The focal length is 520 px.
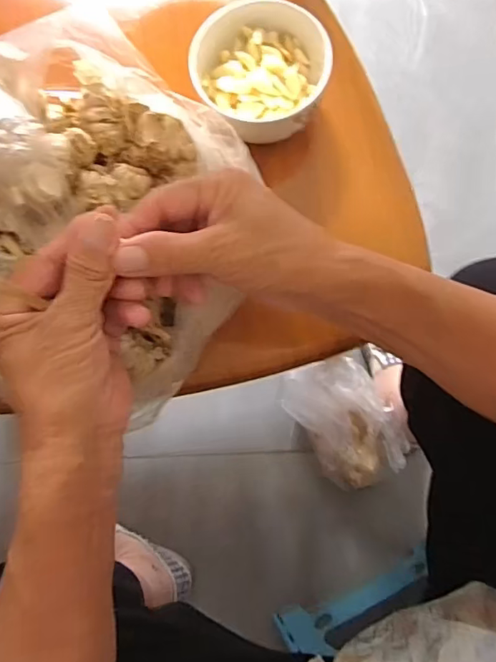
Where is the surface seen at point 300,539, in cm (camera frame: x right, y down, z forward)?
(8.0, 31.9, 79.8)

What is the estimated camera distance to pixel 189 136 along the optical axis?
34.6 cm

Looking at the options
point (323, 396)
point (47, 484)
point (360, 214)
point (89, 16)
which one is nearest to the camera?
point (47, 484)

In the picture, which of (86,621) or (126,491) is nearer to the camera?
(86,621)

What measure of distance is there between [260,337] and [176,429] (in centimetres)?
43.9

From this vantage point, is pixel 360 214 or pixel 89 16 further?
pixel 360 214

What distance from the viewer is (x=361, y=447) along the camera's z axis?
0.755 meters

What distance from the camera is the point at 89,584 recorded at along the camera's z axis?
11.10 inches

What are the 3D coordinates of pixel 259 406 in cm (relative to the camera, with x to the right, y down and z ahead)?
(1.8, 11.4, 79.6)

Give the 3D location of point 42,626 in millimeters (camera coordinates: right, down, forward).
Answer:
(-105, 151, 268)

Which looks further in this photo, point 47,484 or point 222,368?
point 222,368

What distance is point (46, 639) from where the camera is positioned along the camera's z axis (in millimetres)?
270

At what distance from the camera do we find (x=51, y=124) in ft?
1.243

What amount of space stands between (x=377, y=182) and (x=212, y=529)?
58.3 cm

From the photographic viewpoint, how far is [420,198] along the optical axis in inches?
33.39

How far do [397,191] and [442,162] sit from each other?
476mm

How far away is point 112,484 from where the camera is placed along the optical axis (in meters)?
0.289

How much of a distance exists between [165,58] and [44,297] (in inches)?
11.78

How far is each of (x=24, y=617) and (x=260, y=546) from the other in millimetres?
581

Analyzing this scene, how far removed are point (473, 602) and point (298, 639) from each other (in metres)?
0.377

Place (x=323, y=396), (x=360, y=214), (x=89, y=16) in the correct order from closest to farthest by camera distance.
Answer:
(x=89, y=16) < (x=360, y=214) < (x=323, y=396)

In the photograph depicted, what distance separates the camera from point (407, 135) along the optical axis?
0.839 m

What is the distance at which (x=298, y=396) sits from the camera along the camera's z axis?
2.562 feet
